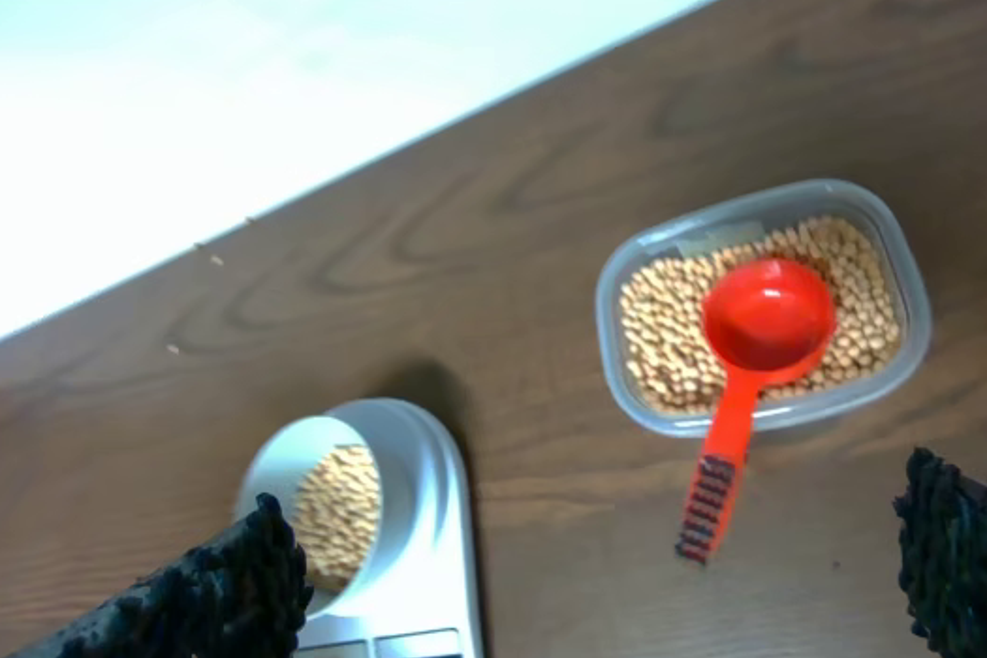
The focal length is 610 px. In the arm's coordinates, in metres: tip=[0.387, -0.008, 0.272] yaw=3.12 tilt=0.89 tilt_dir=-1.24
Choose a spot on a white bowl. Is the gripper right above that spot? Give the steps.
White bowl: at (311, 437)
Going straight down, the gripper lands at: (781, 565)
Offset right in the picture ≈ -0.286 m
Offset up in the picture ≈ 0.078 m
Picture right, in the arm's axes = (cos(yaw), sin(yaw)) = (cos(3.12), sin(3.12)) = (-1.000, 0.022)
Picture up, in the arm's axes = (-sin(yaw), cos(yaw)) = (-0.022, -1.000)
Move = offset right × picture right + offset up × picture up = -0.286 × (-1.000, 0.022) + 0.078 × (-0.022, -1.000) = (0.284, -0.084) m
New position = tip + move = (0.387, -0.008) + (0.284, -0.084) = (0.671, -0.092) m
Distance to move = √(0.284² + (-0.084)²) = 0.296 m
Lined up (within 0.02 m)? 0.296 ≥ 0.02, so no
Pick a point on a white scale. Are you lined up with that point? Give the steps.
White scale: at (407, 619)
Going straight down, the gripper lands at: (781, 565)
Offset right in the picture ≈ -0.234 m
Offset up in the picture ≈ -0.034 m
Picture right, in the arm's axes = (cos(yaw), sin(yaw)) = (cos(3.12), sin(3.12)) = (-1.000, 0.022)
Picture up, in the arm's axes = (-sin(yaw), cos(yaw)) = (-0.022, -1.000)
Move = offset right × picture right + offset up × picture up = -0.234 × (-1.000, 0.022) + (-0.034) × (-0.022, -1.000) = (0.235, 0.029) m
New position = tip + move = (0.387, -0.008) + (0.235, 0.029) = (0.622, 0.021) m
Distance to move = √(0.235² + 0.029²) = 0.237 m
Lined up (within 0.02 m)? 0.237 ≥ 0.02, so no
